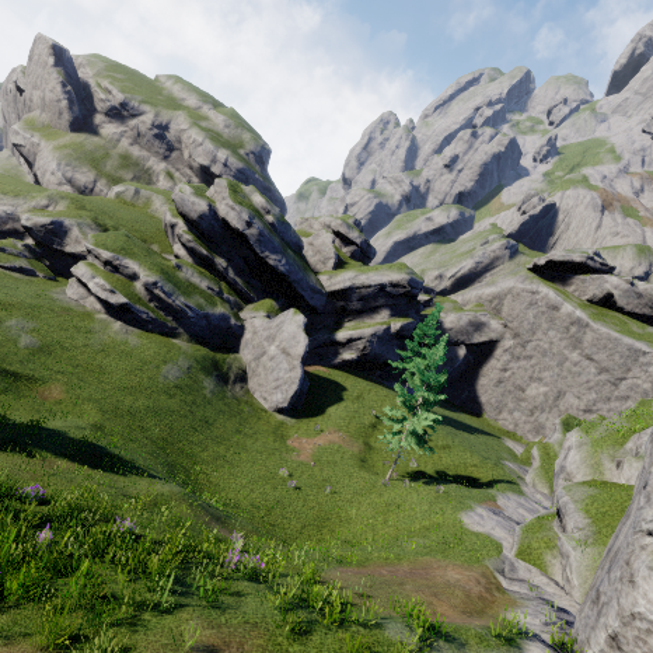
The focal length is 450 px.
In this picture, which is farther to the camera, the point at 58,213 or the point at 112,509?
the point at 58,213

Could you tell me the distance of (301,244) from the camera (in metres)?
49.6

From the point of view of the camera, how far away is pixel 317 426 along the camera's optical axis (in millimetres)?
38696

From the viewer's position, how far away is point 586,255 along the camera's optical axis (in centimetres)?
5295

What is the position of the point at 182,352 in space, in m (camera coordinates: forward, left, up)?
(37.90, 11.66, -1.98)

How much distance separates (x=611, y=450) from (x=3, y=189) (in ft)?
188

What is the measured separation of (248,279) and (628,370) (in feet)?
129

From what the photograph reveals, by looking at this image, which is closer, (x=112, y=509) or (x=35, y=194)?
(x=112, y=509)

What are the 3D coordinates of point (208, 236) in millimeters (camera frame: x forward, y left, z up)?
(45111, 11703, 9174)

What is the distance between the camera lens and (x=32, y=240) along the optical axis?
45409mm

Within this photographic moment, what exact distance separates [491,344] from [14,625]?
55.0m

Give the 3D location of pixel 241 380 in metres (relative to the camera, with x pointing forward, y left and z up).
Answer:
(41.64, 7.53, -4.73)

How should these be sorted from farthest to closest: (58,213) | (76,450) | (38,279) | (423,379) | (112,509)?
(58,213), (38,279), (423,379), (76,450), (112,509)

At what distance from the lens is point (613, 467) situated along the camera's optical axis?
2412cm

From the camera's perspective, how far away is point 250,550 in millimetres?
17815

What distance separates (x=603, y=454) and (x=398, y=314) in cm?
2743

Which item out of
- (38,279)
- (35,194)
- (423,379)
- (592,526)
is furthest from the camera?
(35,194)

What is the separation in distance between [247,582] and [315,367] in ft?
112

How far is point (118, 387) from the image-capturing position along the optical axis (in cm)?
3100

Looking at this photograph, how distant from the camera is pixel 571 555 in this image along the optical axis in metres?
18.3

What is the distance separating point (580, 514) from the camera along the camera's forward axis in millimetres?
20510

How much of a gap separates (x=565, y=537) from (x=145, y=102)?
72500mm

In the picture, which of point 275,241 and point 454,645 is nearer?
point 454,645
